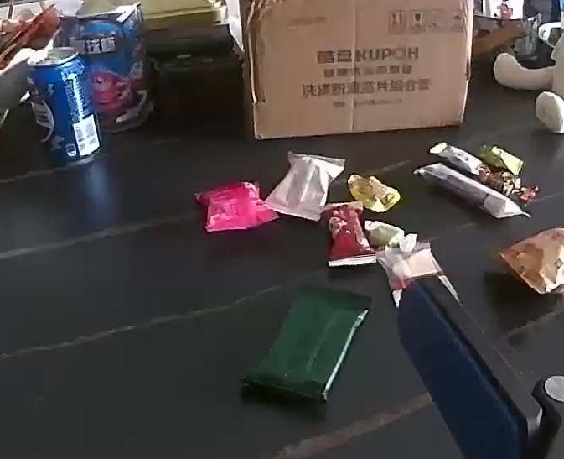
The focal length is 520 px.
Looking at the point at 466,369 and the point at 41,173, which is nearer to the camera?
the point at 466,369

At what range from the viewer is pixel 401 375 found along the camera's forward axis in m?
0.303

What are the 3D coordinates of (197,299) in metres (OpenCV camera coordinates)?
(-0.058, 0.050, 0.358)

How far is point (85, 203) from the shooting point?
45.0cm

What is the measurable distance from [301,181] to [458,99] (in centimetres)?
21.6

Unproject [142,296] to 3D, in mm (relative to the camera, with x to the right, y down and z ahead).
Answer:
(-98, 50, 358)

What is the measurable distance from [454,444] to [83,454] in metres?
0.204

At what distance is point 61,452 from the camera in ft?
0.838

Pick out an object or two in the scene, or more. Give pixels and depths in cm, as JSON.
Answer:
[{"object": "long bar", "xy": [468, 189], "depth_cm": 42.8}, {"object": "open cardboard box", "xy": [359, 48], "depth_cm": 47.5}, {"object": "blue pack", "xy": [114, 67], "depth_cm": 51.6}, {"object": "blue can", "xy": [64, 106], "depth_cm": 46.0}, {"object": "brown crumpled bag", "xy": [552, 260], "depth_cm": 32.1}, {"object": "black table", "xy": [66, 319], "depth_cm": 33.7}]

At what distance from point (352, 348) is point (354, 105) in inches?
11.00

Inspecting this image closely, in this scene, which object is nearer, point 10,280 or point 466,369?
point 466,369

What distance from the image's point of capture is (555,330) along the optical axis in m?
0.318

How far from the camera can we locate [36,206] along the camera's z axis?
1.458 feet

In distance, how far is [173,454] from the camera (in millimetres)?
262

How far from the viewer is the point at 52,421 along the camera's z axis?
27.1 cm

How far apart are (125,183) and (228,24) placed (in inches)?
10.16

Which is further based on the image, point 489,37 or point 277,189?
point 489,37

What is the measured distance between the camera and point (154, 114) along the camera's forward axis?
1.938 feet
